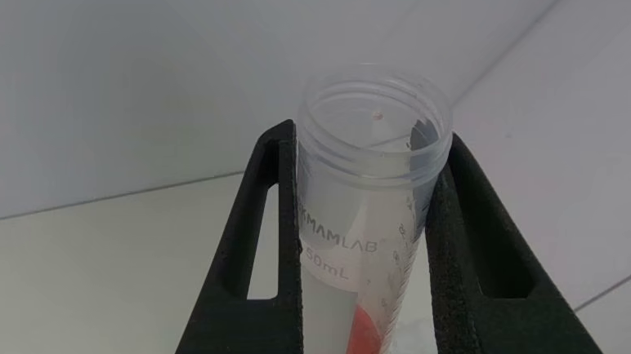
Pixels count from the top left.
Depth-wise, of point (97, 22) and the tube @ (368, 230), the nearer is the tube @ (368, 230).
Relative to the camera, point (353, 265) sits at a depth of 11.9 cm.
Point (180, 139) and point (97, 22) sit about 18.0 cm from each other.
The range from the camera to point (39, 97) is 32.9 cm.
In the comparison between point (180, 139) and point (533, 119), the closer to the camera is point (180, 139).
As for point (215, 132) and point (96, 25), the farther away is point (215, 132).
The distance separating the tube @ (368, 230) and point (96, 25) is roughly 26.1 cm.
